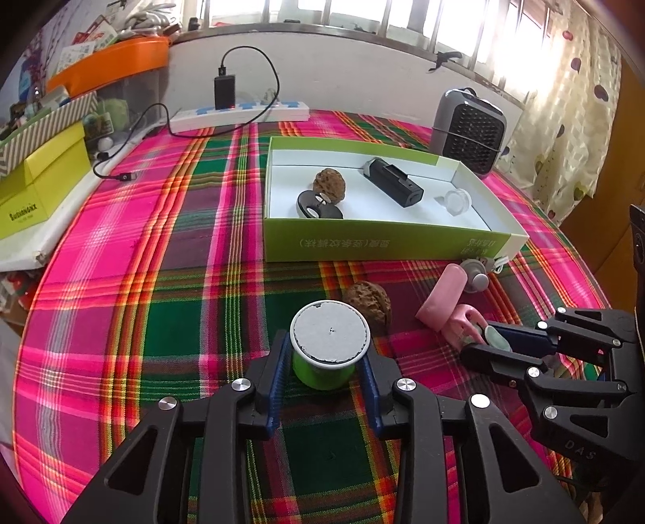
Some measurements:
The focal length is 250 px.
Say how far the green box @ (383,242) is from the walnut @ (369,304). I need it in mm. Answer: Close to 54 mm.
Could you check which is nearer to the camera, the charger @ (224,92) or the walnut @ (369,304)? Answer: That would be the walnut.
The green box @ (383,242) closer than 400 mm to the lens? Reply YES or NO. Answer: YES
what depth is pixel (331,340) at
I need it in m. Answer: About 0.100 m.
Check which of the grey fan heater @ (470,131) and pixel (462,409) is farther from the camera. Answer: Farther: the grey fan heater @ (470,131)
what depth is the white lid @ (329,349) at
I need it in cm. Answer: It's about 9.6 cm away.
